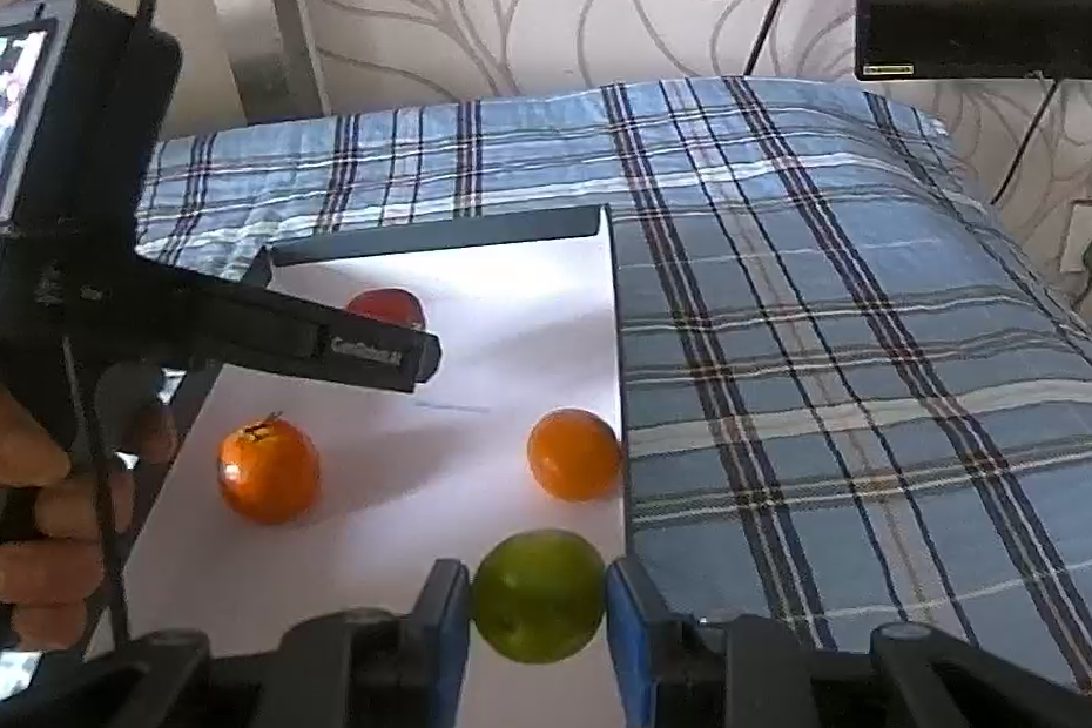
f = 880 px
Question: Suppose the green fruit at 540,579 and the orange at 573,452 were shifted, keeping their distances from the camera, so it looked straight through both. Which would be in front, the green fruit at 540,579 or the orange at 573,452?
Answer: the green fruit

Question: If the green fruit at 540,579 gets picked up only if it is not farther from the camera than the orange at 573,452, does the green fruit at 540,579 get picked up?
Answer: yes

